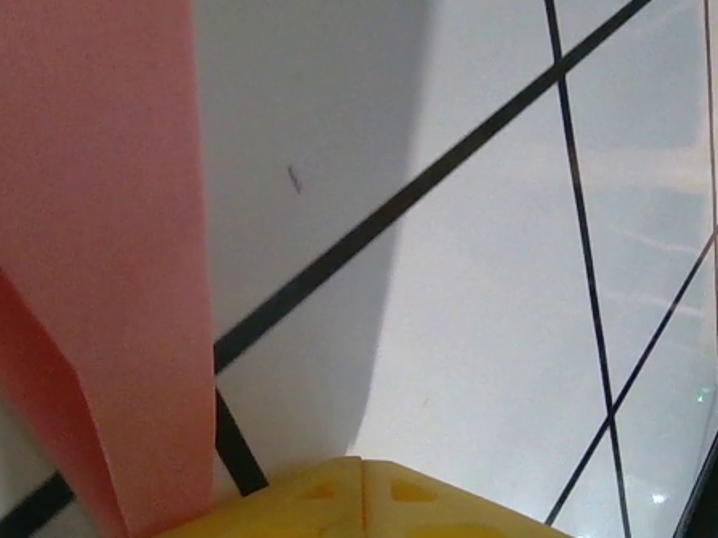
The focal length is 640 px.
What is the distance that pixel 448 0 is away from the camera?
0.335ft

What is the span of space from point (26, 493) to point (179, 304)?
0.96 inches

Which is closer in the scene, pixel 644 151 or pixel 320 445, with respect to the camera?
pixel 320 445

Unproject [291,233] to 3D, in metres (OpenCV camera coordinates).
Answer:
(-0.009, -0.005, 0.084)

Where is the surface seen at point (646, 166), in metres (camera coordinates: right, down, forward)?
(0.080, -0.029, 0.177)

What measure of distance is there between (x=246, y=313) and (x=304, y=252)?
1.2cm

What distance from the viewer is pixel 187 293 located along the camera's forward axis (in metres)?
0.072

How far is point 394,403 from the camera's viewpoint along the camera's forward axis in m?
0.106

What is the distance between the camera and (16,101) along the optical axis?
5.6 centimetres

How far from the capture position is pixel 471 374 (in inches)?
4.83

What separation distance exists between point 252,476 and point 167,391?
2.1 cm

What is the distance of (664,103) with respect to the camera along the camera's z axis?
18.1cm

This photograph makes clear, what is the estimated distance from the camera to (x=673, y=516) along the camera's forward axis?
0.247 metres

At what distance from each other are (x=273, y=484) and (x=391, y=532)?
0.023 meters

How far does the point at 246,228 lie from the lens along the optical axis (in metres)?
0.079

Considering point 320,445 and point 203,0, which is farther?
point 320,445

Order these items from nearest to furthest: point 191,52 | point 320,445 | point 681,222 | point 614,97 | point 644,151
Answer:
point 191,52 → point 320,445 → point 614,97 → point 644,151 → point 681,222

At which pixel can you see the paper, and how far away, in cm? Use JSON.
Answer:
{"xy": [28, 114], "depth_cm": 5.7}
